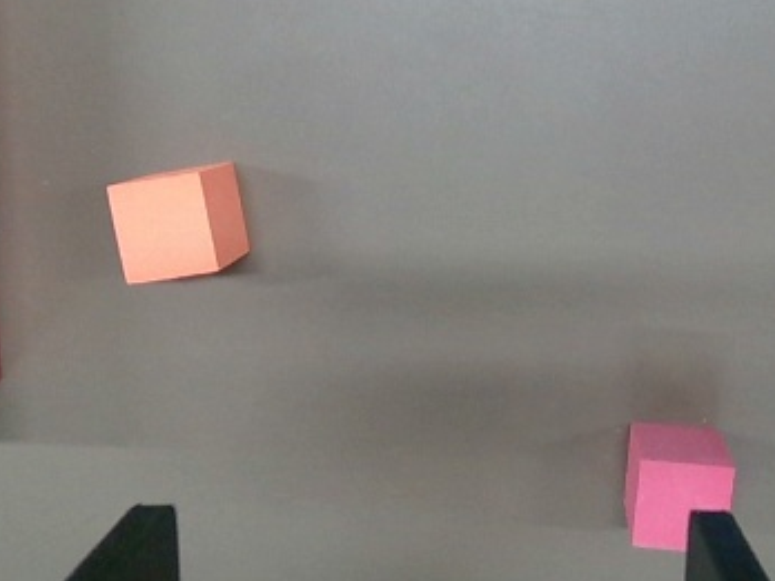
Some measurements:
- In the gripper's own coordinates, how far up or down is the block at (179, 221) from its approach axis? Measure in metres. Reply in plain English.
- Should be 0.020 m up.
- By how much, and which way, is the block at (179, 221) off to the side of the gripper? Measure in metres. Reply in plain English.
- Probably 0.178 m left.
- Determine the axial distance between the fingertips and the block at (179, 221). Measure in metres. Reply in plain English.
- 0.360 m more.
